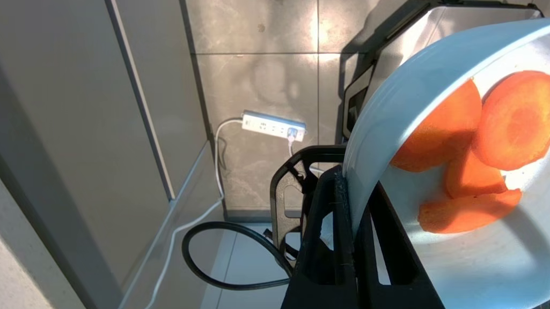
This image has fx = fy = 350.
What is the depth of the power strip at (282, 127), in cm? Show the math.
Real size ≈ 20.9 cm
Edges: (242, 119), (305, 133)
Size in the image = sqrt((305 - 242)^2 + (133 - 119)^2) = 65 px
Distance from the camera = focal length * real size / size in the image = 350 * 20.9 / 65 = 112.5 cm
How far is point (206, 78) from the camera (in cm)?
108.6
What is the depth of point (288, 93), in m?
1.117
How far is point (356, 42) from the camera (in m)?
1.021
